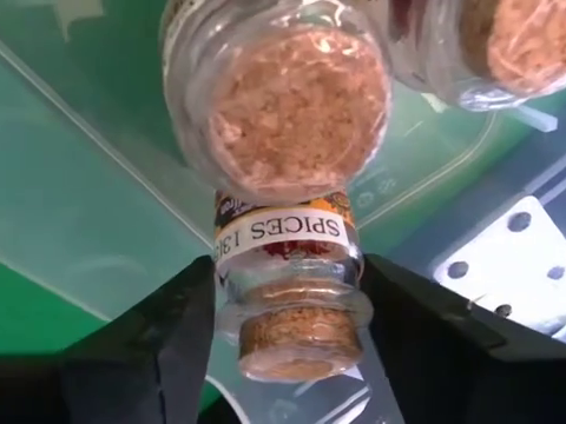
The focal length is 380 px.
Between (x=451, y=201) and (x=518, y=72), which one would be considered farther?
(x=451, y=201)

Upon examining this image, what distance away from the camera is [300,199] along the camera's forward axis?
0.262ft

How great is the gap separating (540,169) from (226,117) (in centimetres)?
14.6

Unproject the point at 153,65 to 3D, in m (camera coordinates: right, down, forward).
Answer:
(-0.036, -0.041, 0.103)

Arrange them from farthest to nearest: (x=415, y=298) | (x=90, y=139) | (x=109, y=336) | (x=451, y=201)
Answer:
1. (x=451, y=201)
2. (x=90, y=139)
3. (x=415, y=298)
4. (x=109, y=336)

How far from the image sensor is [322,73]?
0.214ft

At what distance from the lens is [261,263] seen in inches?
3.46

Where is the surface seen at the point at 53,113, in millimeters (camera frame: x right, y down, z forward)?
(-66, -28, 104)

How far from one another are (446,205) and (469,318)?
96 mm

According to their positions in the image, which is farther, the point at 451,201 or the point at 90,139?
the point at 451,201

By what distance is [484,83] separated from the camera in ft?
0.244

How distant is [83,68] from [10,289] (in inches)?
3.63

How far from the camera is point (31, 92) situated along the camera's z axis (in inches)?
3.93

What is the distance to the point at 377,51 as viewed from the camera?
6.8 centimetres

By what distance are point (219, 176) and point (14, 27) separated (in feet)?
0.226

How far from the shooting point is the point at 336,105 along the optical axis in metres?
0.069

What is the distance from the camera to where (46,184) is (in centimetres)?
11.6

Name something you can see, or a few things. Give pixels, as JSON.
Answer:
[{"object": "small glass spice jar", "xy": [285, 254]}]
